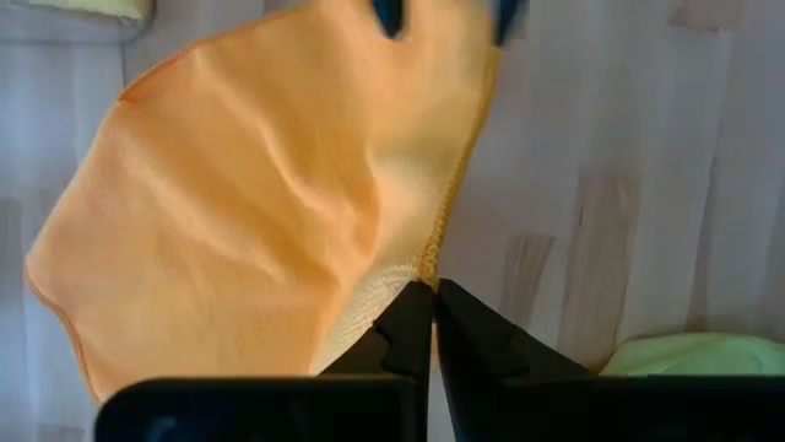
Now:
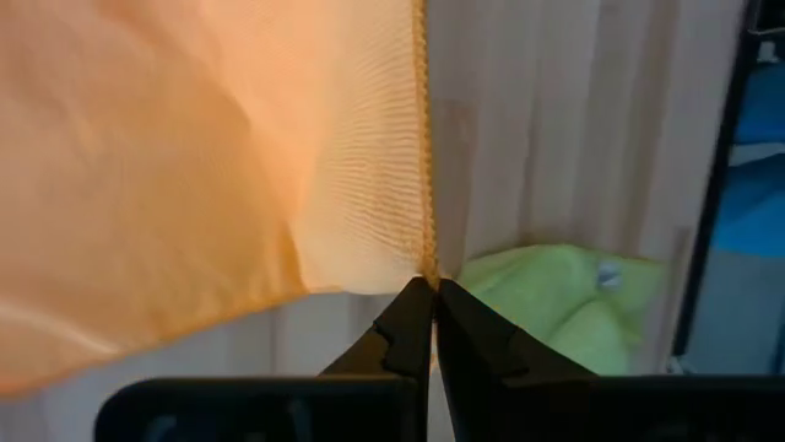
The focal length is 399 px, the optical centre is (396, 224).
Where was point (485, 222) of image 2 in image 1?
[645, 305]
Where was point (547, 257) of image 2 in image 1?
[729, 353]
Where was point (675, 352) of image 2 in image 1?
out of view
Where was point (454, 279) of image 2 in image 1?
[606, 363]
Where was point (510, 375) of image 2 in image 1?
on the gripper
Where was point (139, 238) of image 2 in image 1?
[307, 296]
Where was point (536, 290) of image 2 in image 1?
hidden
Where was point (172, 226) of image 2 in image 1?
[334, 287]
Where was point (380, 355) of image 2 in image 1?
on the gripper
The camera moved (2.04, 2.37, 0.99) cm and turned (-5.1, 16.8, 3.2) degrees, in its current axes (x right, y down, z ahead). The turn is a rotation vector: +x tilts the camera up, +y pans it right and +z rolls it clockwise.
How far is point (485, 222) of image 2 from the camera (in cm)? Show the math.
Match in image 1: (645, 305)
Lens distortion: small
Without the rotation = (645, 305) rotated by (5.1, -16.8, -3.2) degrees = (505, 252)
Shift in y = 252 - 222 = 30 px
Pixels from centre = 252 - 224 = 28 px
Depth = (focal length * move down - pixels from centre * move ahead) / shift = (399 * 2.37 - 28 * 0.99) / 30 = (945.63 - 27.72) / 30 = 917.91 / 30 = 30.6 cm
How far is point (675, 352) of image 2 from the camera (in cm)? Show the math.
Match in image 1: out of view, so can't triangulate
Depth: about 38.6 cm
